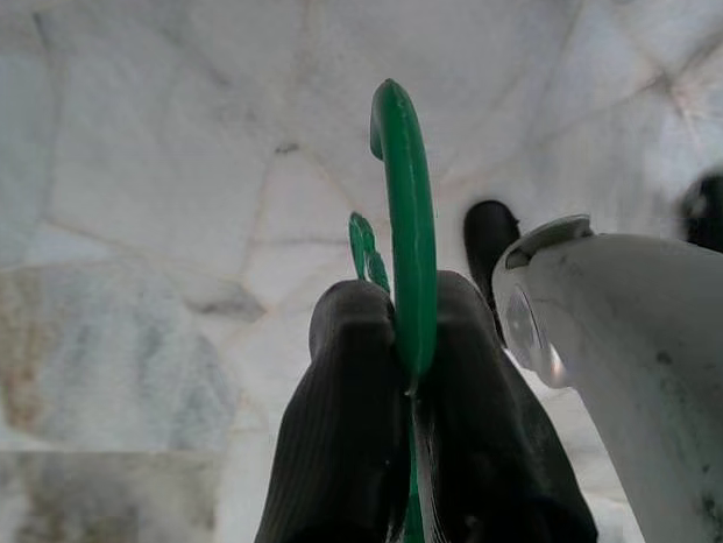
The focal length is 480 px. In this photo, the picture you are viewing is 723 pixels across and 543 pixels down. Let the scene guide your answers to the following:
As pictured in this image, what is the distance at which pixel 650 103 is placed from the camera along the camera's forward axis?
57.2 cm

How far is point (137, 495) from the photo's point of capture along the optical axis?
796 millimetres

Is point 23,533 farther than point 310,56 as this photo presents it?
Yes

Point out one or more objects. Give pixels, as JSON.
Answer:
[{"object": "green hanger", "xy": [406, 226]}]

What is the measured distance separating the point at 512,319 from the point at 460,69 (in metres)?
0.400

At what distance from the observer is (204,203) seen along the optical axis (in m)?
0.664

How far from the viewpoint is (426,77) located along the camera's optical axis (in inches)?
23.33

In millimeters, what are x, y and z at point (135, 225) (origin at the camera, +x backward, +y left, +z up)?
(-686, 329, 67)

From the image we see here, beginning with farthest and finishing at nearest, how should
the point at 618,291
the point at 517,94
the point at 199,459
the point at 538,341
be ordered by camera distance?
the point at 199,459 → the point at 517,94 → the point at 538,341 → the point at 618,291

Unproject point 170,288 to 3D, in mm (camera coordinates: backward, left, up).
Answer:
(-700, 284, -25)

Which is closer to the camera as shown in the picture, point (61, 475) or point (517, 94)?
point (517, 94)

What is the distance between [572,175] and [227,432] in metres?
0.626

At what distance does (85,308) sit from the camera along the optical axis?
725 millimetres

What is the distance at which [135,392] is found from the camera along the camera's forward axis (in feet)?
2.444

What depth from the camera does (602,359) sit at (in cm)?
17.9

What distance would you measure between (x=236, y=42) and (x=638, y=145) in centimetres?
52.8

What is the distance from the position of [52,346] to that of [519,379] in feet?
2.820

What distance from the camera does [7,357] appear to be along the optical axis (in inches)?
30.01
